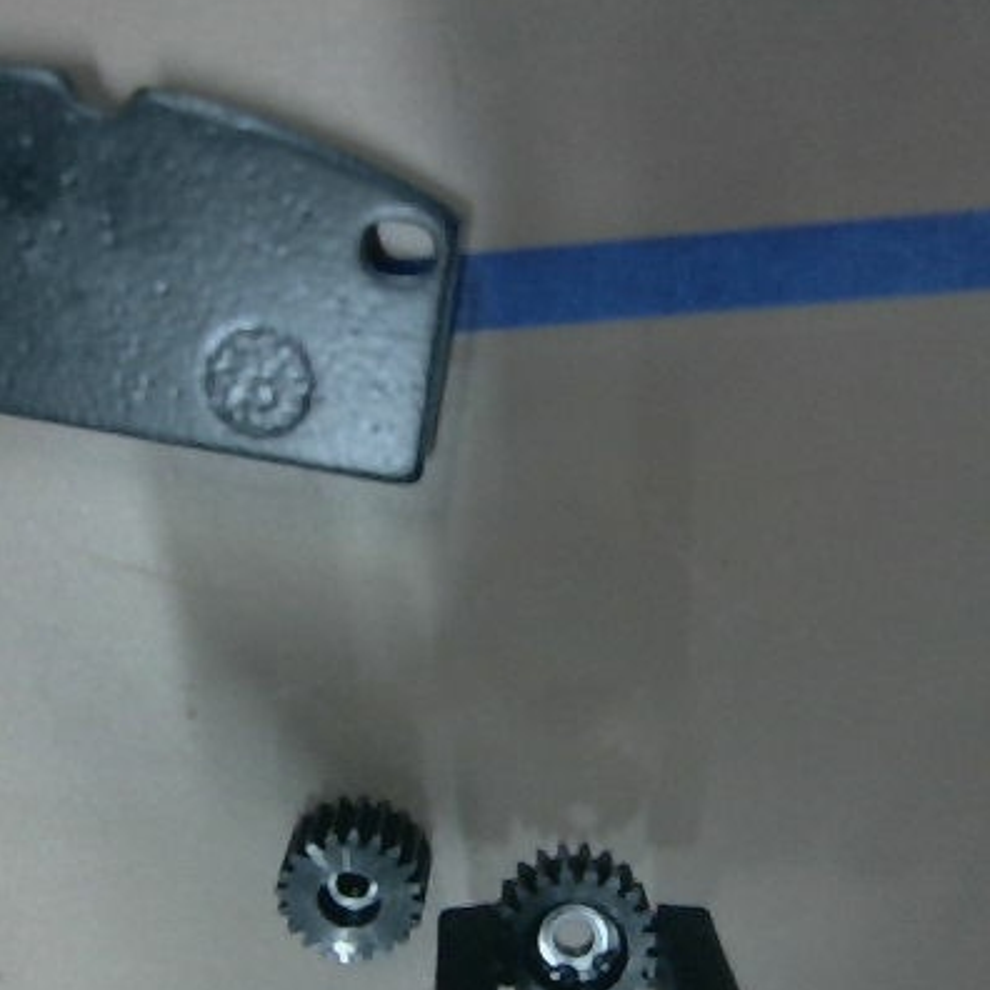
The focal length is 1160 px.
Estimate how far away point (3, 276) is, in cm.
14.1
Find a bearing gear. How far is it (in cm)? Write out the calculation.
Location: (353, 883)
Edge pixels: (337, 959), (369, 800)
Span in pixels = √((369 − 337)² + (959 − 800)²) = 162 px
True span ≈ 2.3 cm
Distance = focal length × true span / span in pixels = 1160 × 2.3 / 162 = 16.5 cm
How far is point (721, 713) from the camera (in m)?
0.169
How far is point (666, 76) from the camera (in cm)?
14.4
